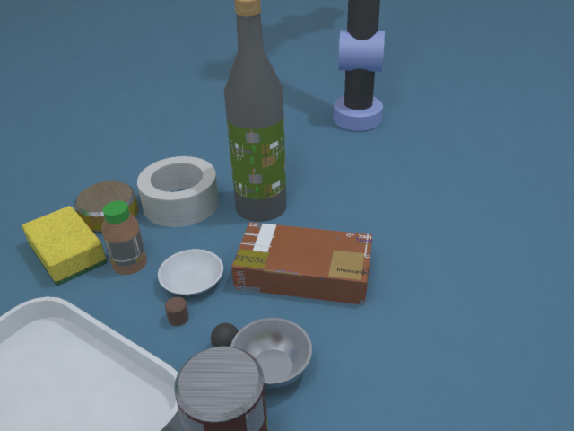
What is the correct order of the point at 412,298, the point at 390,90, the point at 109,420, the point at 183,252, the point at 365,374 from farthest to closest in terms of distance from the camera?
the point at 390,90, the point at 183,252, the point at 412,298, the point at 365,374, the point at 109,420

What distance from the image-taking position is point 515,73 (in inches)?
46.65

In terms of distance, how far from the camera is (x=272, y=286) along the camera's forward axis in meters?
0.685

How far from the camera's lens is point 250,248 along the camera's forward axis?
2.306 ft

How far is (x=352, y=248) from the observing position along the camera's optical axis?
69.8 centimetres

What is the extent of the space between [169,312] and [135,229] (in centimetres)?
12.2

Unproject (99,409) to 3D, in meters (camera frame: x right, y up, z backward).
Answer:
(-0.189, -0.195, -0.567)

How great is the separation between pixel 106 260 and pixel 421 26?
103.8cm

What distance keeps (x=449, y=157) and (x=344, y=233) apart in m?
0.310

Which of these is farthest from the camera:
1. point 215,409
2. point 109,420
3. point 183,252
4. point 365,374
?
point 183,252

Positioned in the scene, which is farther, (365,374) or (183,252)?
(183,252)

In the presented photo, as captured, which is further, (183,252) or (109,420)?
(183,252)

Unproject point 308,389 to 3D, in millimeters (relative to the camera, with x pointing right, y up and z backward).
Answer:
(23, -180, -584)

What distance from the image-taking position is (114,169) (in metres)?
0.928

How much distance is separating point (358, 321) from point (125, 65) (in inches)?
34.94

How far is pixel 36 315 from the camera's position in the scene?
66.1 centimetres

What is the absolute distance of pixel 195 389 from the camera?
45.8 cm

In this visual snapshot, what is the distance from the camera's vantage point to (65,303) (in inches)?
25.50

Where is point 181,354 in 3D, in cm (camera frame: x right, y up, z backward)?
(-11.7, -15.3, -62.4)

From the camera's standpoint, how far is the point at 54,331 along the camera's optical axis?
0.650m

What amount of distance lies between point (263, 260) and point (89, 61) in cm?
84.9

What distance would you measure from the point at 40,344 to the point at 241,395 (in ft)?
0.996
